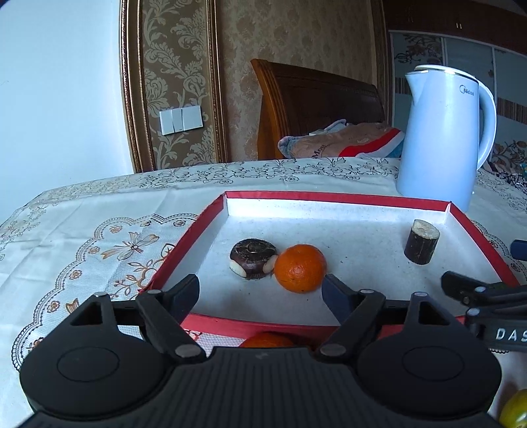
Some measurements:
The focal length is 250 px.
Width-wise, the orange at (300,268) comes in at 4 centimeters.
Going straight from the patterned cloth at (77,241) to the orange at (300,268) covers 31 centimeters.
